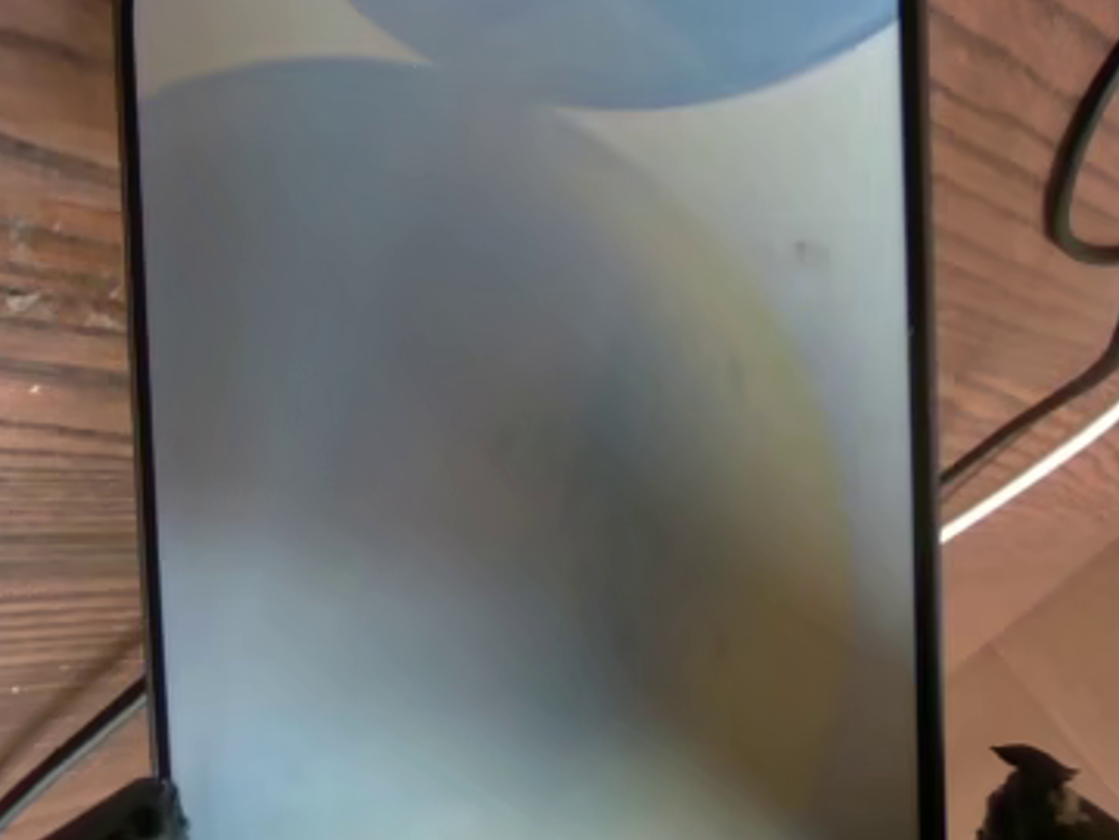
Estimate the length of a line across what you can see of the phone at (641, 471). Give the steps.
Physical span ≈ 7.0 cm
Endpoints: (141, 483), (934, 464)
Span in pixels = √((934 - 141)² + (483 - 464)²) = 793 px
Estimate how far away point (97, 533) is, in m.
0.164
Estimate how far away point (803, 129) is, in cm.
8.1
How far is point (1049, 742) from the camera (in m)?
0.797
